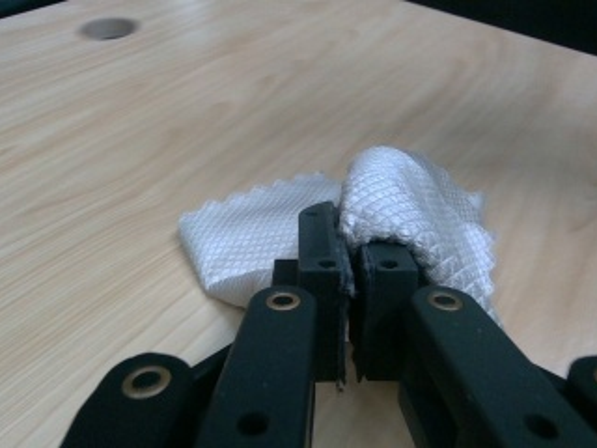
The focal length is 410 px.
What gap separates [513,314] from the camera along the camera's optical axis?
0.172 metres

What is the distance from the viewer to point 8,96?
0.277 m

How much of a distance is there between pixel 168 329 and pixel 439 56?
1.003 ft

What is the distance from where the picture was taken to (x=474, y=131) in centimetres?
26.5

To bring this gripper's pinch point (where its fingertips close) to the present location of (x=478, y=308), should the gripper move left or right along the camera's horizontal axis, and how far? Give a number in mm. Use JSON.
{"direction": "right", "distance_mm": 21}

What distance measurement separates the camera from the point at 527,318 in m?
0.171

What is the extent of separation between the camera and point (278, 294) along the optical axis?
0.075 metres

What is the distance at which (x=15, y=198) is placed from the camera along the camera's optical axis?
0.210 metres

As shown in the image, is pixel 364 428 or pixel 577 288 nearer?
pixel 364 428

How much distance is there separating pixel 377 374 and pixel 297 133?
7.73 inches

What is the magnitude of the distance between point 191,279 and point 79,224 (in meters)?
0.068

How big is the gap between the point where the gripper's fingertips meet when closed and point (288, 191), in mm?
91

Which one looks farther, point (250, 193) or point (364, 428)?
point (250, 193)

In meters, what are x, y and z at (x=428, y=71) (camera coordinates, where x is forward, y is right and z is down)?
(0.319, 0.103, -0.120)

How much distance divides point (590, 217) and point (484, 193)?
0.056 meters

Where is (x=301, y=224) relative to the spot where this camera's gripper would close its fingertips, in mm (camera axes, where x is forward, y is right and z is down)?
(-13, -10, -7)

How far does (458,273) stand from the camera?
0.094m

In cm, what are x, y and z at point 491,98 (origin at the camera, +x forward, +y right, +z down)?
(29.5, 14.2, -9.3)

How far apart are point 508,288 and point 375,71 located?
0.667 ft

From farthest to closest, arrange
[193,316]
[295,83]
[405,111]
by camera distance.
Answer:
[295,83], [405,111], [193,316]

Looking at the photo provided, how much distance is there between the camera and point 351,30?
14.56 inches

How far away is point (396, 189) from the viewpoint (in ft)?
0.335

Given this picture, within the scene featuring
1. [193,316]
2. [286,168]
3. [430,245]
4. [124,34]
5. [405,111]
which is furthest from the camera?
[124,34]

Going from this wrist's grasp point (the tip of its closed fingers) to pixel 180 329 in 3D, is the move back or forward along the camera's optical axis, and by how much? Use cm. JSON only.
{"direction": "forward", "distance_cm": 5.0}

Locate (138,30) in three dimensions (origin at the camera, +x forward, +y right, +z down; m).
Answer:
(0.355, -0.140, -0.170)

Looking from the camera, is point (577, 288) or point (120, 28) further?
point (120, 28)
